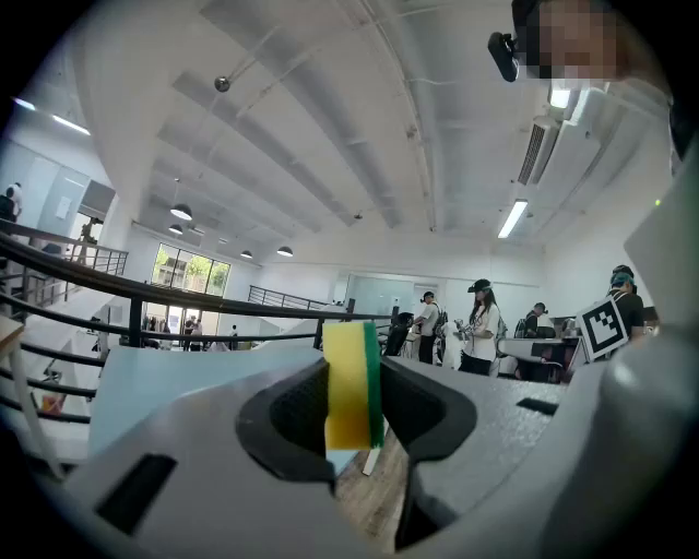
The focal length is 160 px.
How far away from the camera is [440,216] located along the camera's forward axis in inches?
140.18

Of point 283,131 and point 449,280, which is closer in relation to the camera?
point 283,131

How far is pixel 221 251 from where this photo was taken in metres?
5.688

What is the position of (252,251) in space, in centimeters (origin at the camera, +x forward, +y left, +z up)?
(666.0, 431.2, 112.3)

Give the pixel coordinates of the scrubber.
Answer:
(352, 383)

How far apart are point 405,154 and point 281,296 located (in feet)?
20.071

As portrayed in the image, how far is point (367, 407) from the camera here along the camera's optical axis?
92mm

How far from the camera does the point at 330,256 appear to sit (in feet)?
18.498

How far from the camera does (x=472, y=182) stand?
2.426 meters

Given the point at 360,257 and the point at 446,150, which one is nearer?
the point at 446,150

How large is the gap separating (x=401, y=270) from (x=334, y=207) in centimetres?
259.8

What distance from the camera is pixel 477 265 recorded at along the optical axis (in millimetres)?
3521

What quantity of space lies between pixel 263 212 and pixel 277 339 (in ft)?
17.030

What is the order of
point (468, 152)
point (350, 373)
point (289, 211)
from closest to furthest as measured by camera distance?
point (350, 373), point (468, 152), point (289, 211)

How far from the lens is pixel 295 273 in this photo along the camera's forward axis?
6.260 meters

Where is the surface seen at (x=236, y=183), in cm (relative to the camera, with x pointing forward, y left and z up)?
(340.5, 290.9, 238.6)

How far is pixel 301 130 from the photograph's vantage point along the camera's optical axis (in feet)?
7.480

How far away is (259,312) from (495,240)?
201.83 inches
